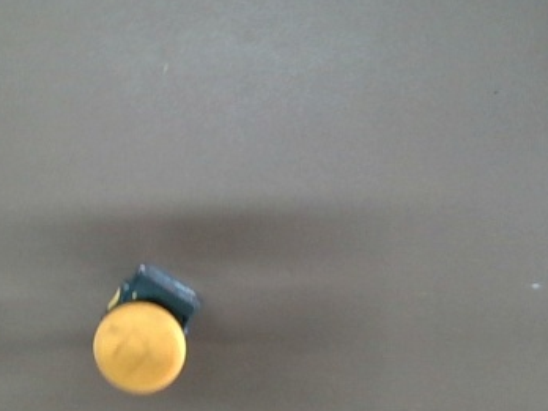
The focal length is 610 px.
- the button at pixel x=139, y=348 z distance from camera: 25 centimetres
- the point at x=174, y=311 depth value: 29 centimetres
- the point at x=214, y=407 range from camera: 34 centimetres
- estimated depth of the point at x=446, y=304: 34 centimetres
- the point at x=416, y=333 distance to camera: 34 centimetres
